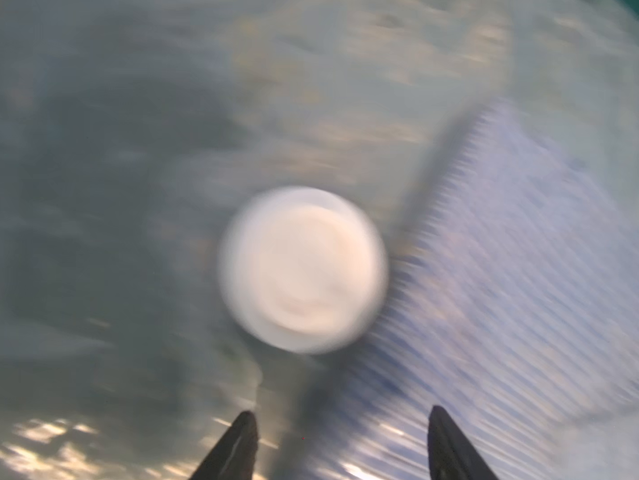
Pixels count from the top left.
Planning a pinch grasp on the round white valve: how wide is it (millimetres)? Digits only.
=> 65
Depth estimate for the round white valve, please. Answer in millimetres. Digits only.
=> 111
